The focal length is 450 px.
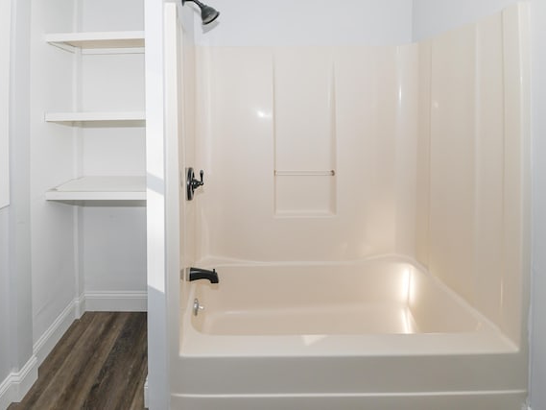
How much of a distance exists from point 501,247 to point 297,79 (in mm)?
1470

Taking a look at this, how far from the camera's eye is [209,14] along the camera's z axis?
88.1 inches

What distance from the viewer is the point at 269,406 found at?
1612 mm

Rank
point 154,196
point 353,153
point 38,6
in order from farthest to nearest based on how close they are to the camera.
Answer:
1. point 353,153
2. point 38,6
3. point 154,196

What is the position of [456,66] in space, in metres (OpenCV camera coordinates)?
(0.85, -0.64, 2.10)

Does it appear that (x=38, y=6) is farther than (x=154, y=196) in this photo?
Yes

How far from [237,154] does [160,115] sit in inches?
42.7

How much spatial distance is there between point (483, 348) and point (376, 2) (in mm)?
2026

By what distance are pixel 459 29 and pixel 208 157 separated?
146 cm

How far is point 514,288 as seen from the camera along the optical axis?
167 centimetres

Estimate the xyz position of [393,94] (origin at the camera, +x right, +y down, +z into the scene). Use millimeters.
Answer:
(712, -651, 2669)

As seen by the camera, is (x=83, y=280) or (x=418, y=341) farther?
(x=83, y=280)

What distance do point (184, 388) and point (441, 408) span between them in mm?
928

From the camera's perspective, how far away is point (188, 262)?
83.6 inches

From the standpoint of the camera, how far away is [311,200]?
274 centimetres

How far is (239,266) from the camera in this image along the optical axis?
102 inches

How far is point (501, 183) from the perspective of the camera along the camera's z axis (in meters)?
1.75

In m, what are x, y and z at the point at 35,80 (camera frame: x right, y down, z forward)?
(-1.17, -0.61, 2.19)

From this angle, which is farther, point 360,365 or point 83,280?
point 83,280

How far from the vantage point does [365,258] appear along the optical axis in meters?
2.75

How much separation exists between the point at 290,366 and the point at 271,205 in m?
1.23

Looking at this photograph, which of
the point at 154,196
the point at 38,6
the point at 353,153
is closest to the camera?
the point at 154,196

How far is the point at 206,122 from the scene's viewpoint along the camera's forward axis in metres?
2.64
